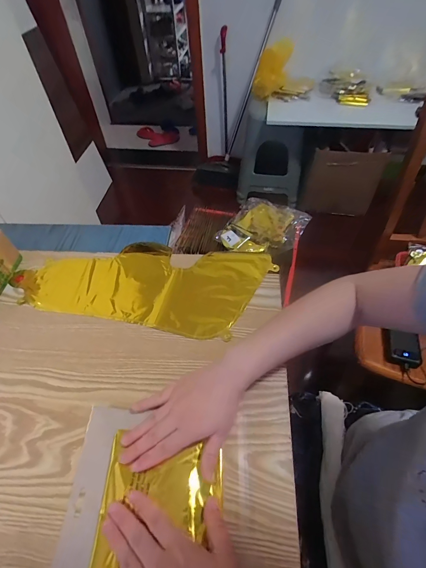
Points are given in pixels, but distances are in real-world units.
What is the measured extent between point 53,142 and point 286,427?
1.408 metres

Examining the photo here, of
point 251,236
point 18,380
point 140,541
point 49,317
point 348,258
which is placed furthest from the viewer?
point 348,258

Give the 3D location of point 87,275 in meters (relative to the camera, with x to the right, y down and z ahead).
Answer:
(-0.213, -0.015, 0.509)

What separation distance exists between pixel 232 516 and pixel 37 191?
149.3 cm

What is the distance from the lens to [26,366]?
1.379 feet

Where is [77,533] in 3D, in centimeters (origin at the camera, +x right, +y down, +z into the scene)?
(-13.7, 25.2, 30.1)

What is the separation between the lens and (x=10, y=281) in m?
0.524

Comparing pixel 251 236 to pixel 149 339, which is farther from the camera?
pixel 251 236

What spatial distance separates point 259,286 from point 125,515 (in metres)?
0.341

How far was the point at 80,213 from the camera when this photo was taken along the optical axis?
1.531m

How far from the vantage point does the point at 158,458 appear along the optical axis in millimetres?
324

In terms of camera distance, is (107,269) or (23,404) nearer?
(23,404)

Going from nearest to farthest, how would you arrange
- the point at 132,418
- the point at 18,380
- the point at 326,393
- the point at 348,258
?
the point at 132,418, the point at 18,380, the point at 326,393, the point at 348,258

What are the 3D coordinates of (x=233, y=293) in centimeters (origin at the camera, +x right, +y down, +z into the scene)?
(3.3, 1.6, 49.2)

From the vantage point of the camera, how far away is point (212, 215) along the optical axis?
98.5 centimetres

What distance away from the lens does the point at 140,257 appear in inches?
20.94

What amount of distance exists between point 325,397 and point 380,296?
0.933 ft

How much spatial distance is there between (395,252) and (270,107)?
43.31 inches

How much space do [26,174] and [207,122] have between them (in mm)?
1297

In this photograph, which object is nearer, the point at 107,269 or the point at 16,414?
the point at 16,414

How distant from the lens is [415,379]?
2.440 feet

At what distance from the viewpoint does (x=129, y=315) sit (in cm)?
46.4

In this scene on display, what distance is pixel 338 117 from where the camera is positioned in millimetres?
1641
